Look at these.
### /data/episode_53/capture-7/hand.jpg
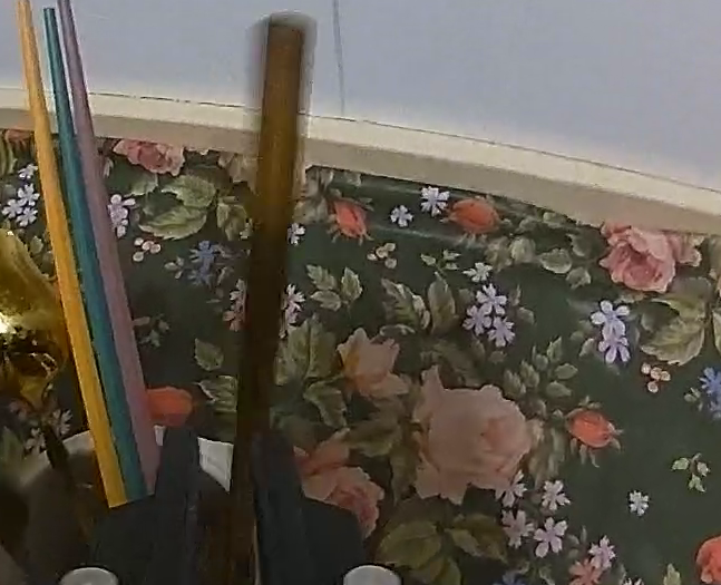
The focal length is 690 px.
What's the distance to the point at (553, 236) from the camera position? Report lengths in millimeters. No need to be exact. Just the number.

336

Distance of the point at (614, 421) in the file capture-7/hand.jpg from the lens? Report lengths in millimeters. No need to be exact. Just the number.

296

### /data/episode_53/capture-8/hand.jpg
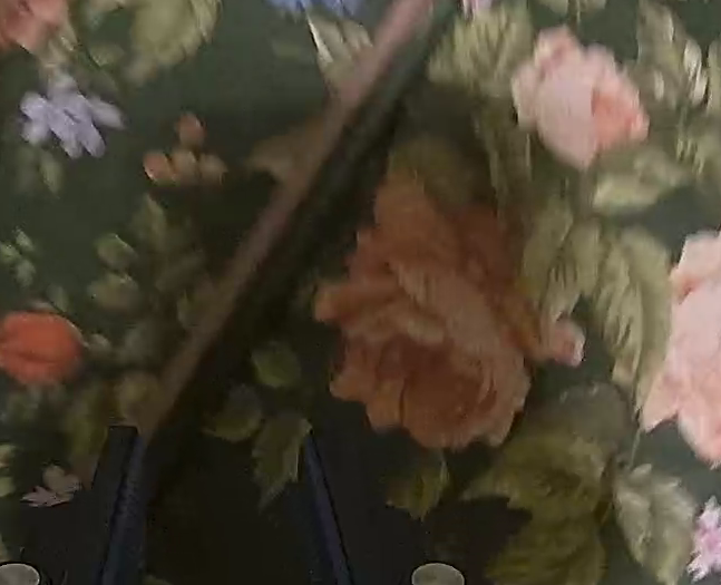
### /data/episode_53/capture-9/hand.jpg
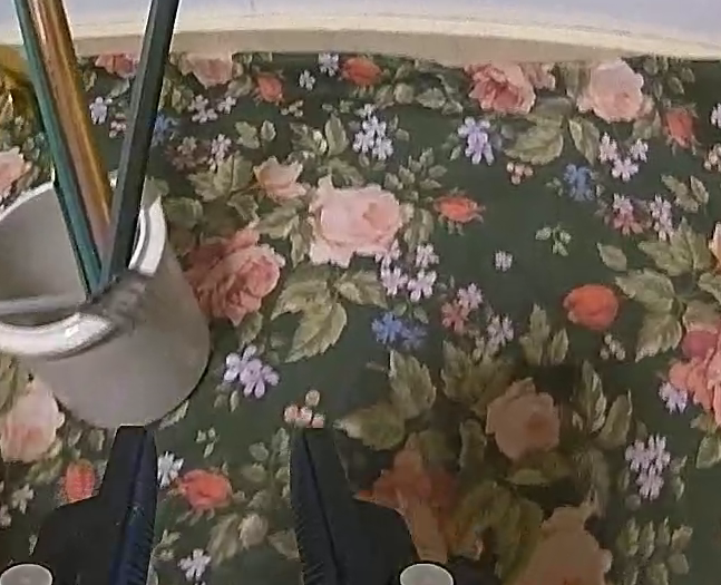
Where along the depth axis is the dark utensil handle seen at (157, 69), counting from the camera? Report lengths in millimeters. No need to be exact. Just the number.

242

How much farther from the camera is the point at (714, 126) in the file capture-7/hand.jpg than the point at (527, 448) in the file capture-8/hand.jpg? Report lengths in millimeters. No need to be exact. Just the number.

145

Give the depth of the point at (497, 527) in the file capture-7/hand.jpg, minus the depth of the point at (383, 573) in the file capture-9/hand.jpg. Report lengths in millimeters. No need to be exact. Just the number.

189

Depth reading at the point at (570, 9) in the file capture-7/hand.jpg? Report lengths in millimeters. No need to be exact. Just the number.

260

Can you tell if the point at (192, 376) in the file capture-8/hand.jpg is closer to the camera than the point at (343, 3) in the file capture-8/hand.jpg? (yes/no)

Yes

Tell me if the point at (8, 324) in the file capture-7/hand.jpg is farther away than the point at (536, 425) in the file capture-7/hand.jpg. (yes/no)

No

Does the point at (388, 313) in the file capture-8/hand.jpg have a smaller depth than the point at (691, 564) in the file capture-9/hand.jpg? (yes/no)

Yes

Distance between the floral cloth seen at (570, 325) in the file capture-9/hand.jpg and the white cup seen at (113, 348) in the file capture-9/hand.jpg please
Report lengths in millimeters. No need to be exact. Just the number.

210

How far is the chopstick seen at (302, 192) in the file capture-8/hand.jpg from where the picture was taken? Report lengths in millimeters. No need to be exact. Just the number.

158

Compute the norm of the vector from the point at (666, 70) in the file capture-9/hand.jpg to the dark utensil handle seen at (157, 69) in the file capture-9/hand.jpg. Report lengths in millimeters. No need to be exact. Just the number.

293

